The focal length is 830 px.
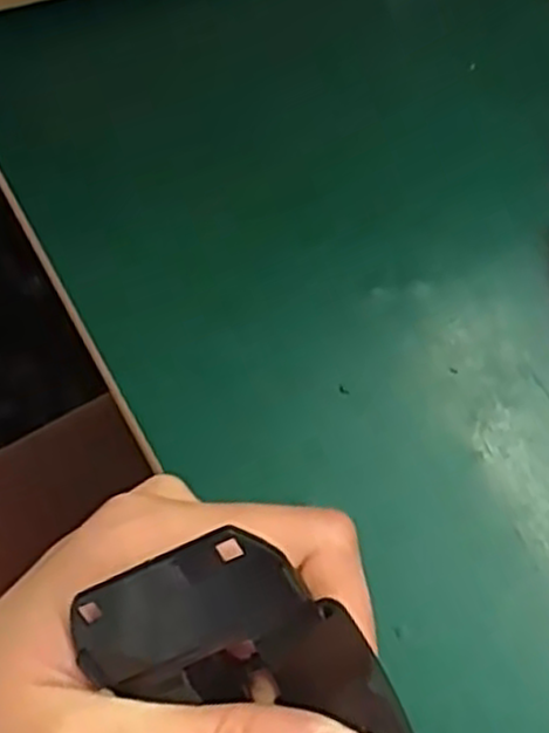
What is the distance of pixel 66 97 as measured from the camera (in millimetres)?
438

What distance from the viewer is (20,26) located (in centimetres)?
43.2

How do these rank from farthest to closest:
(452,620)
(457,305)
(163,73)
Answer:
(163,73) > (457,305) > (452,620)

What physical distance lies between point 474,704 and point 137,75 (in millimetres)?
335

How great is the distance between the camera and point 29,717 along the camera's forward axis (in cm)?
16.0

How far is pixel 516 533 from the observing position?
32.6cm

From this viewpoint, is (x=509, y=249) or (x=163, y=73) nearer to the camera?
(x=509, y=249)

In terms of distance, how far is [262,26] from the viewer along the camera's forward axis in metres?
0.421

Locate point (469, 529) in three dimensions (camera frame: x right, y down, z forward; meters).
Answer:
(0.077, 0.064, 0.328)

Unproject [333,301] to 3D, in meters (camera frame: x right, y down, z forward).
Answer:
(0.026, -0.029, 0.367)

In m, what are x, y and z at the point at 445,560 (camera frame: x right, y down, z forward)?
(0.067, 0.075, 0.325)

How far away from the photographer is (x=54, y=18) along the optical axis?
43.3 centimetres

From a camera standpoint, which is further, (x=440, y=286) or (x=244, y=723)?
(x=440, y=286)

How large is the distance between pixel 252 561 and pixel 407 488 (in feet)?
0.633

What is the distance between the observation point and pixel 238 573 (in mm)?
152

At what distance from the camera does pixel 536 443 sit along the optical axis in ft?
1.103

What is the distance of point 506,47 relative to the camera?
0.412 meters

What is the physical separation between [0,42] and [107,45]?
0.054 meters

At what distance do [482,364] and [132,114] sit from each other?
0.738 ft

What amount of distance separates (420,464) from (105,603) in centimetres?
20.1

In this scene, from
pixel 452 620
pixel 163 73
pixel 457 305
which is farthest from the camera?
pixel 163 73

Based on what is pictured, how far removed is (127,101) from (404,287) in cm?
18.4

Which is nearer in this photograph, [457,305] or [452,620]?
[452,620]
